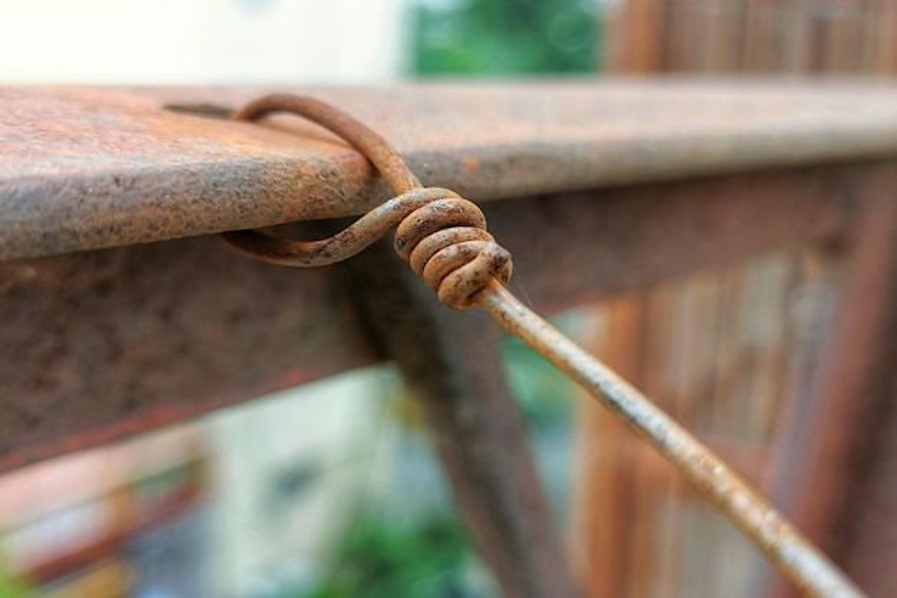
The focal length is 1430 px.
In camera coordinates, the coiled wire knot at (414, 217) has a depth of 226 mm.
The direct distance between the surface at (52, 423) and the surface at (227, 164) works out to 69 mm.
Measured point to point, the surface at (161, 397) and the coiled wire knot at (414, 217) are 79 mm apart.
Relative to the camera, the surface at (227, 164) sits at a depth of 225 mm.
